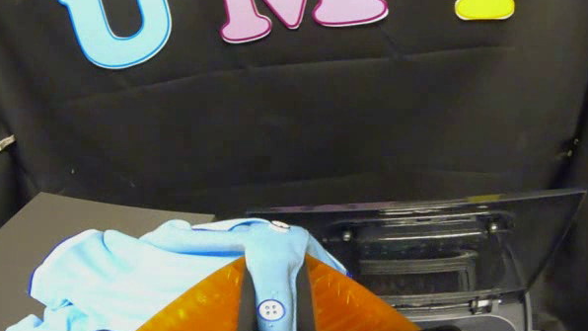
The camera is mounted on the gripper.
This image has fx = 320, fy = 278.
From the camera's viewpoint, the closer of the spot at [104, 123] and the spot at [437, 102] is the spot at [437, 102].
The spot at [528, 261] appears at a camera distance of 0.321 m.
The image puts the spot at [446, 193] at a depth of 0.897 m.
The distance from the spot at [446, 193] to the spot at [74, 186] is 1.351 m.
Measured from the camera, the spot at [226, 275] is 0.126 m away.
